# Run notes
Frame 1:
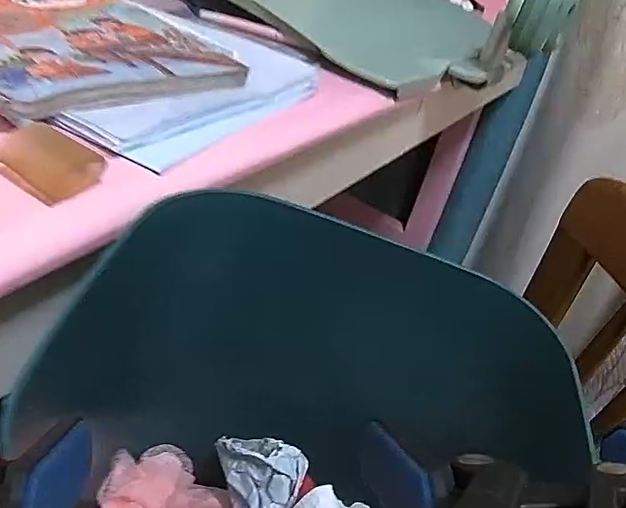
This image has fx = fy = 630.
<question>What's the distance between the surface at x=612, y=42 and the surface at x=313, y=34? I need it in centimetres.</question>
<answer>about 70.2 centimeters</answer>
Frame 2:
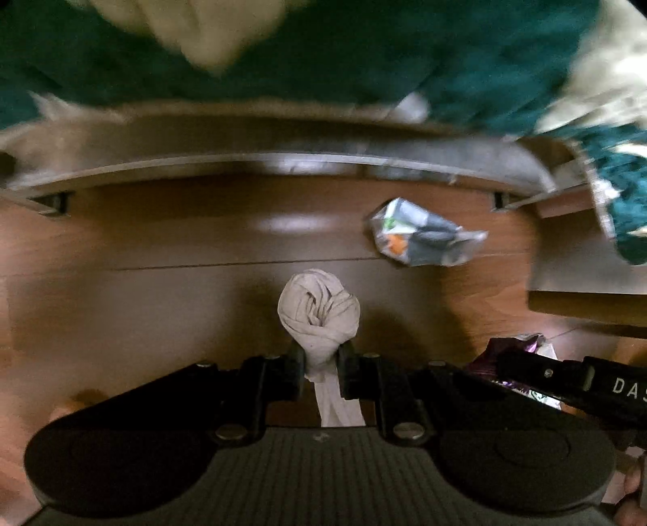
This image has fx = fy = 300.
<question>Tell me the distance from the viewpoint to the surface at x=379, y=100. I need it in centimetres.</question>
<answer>about 9.7 centimeters</answer>
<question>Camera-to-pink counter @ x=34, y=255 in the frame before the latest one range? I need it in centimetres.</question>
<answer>about 24.5 centimeters</answer>
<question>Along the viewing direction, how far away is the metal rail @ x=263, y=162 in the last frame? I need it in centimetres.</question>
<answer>about 19.3 centimeters</answer>
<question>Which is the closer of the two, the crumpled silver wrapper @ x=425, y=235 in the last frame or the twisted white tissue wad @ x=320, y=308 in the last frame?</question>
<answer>the twisted white tissue wad</answer>
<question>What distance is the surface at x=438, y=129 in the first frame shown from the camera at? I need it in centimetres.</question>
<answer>about 73.9 centimeters</answer>
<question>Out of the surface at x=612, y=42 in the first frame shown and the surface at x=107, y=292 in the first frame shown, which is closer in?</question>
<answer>the surface at x=107, y=292 in the first frame shown</answer>
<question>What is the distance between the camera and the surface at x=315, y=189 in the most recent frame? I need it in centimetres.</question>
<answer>about 30.0 centimeters</answer>
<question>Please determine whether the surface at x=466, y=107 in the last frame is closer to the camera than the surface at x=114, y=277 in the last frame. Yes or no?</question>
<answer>yes</answer>
